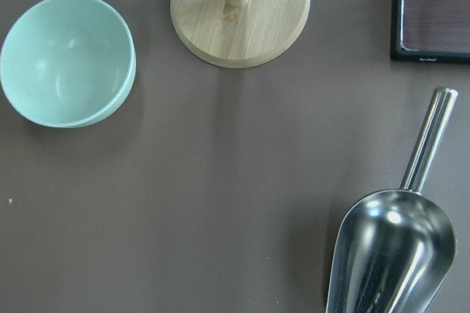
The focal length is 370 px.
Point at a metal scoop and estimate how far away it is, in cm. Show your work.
Location: (392, 274)
Edge pixels: (363, 197), (455, 239)
Span in the image = √((455 - 363)² + (239 - 197)²) = 101 px
True span ≈ 8.3 cm
Distance = focal length × true span / span in the image = 370 × 8.3 / 101 = 30.4 cm
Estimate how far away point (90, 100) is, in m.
0.40
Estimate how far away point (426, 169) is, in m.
0.32
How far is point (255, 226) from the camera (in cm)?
37.3
